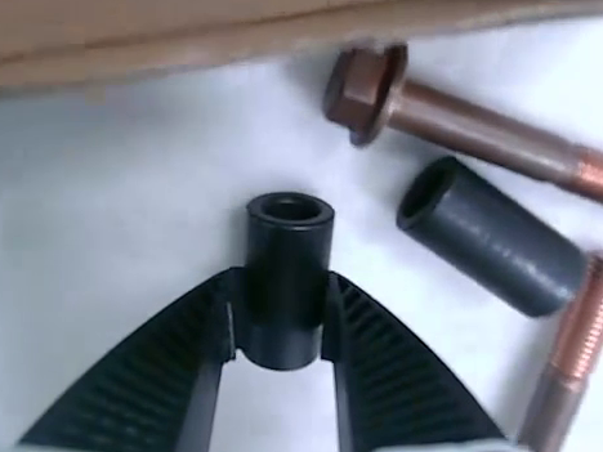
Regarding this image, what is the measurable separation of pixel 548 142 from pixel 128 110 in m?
0.082

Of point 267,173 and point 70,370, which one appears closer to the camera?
point 267,173

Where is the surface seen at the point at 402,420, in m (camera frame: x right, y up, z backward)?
(0.016, -0.030, -0.091)

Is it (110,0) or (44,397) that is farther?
(44,397)

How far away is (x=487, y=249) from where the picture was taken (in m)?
0.110

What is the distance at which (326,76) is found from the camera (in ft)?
0.370

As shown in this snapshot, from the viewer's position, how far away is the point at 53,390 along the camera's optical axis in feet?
0.498

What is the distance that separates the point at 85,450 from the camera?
8.4 centimetres

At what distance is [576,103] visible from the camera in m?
0.113

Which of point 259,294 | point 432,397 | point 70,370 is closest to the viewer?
point 432,397

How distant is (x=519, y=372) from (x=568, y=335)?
1.8 centimetres

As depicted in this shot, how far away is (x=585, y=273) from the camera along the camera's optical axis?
11.5 cm

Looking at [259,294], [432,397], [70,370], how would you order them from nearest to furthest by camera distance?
1. [432,397]
2. [259,294]
3. [70,370]

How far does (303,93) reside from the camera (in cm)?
11.4

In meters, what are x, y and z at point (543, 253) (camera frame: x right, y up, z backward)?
(0.046, -0.005, -0.111)

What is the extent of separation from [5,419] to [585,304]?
0.148 metres

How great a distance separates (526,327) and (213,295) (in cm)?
7.3

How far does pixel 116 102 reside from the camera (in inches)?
4.61

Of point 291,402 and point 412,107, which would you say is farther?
point 291,402

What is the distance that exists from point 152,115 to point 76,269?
43mm

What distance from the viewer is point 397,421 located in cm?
9.1

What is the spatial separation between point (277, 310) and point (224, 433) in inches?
2.10

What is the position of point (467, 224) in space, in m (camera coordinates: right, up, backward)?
(0.031, 0.000, -0.109)
